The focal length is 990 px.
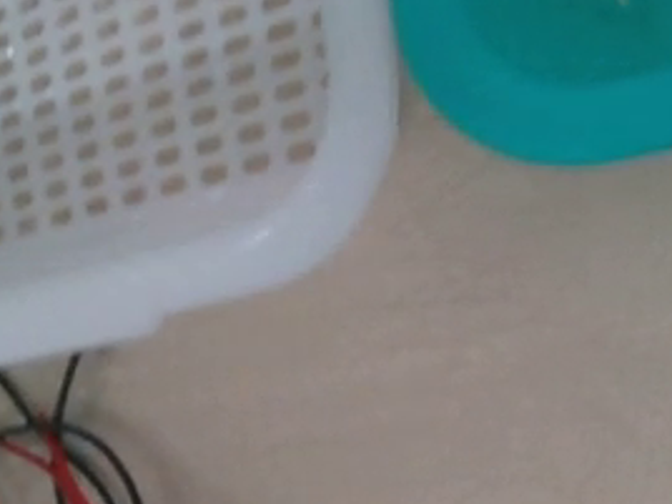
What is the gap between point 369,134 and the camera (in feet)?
0.61

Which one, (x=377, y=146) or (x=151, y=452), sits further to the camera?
(x=151, y=452)

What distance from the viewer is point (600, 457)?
268 mm

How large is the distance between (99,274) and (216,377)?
115mm

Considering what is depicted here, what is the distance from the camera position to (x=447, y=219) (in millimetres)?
290

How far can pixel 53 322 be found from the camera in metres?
0.22

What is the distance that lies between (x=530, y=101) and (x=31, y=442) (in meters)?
0.25

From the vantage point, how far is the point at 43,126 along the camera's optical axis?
348 millimetres

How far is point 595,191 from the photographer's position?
0.892ft

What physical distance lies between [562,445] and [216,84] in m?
0.15

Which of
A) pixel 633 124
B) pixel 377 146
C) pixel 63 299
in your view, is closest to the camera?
pixel 633 124

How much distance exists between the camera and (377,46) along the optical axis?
0.19 m

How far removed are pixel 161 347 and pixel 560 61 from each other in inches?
7.35

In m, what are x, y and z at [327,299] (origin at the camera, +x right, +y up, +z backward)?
(-0.003, -0.015, -0.306)

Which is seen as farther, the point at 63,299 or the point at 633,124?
the point at 63,299

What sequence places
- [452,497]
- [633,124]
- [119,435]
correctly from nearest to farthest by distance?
[633,124] → [452,497] → [119,435]

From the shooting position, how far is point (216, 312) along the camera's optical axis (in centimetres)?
32.3

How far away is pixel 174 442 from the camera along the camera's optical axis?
0.33 metres

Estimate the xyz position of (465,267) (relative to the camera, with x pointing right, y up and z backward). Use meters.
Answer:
(0.037, -0.005, -0.287)

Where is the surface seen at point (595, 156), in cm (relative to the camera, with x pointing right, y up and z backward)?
(4.4, 1.6, -16.9)

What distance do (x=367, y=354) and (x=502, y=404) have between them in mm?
44

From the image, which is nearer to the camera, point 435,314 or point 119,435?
point 435,314

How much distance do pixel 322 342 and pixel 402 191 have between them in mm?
53
